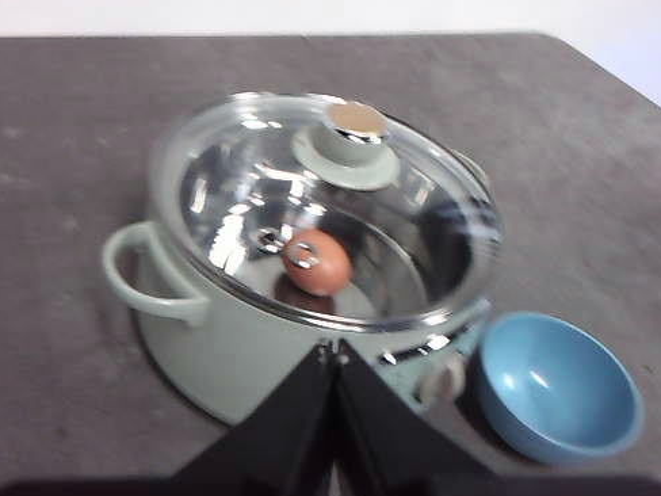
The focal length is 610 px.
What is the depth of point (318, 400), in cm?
10.4
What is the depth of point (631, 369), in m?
0.551
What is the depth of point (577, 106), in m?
0.941
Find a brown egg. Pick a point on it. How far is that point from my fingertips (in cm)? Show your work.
Where the fingertips would meet: at (332, 359), depth ~ 13.3 cm
Brown egg: at (317, 264), depth ~ 44.1 cm
Ahead = object depth - fingertip depth = 44.1 - 13.3 = 30.8 cm
Right of the fingertips ~ -1.1 cm
Down from the fingertips ~ -0.6 cm
Total distance = sqrt(ahead**2 + right**2 + down**2) = sqrt(30.8**2 + (-1.1)**2 + (-0.6)**2) = 30.8 cm
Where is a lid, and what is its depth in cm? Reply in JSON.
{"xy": [260, 170], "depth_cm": 46.8}
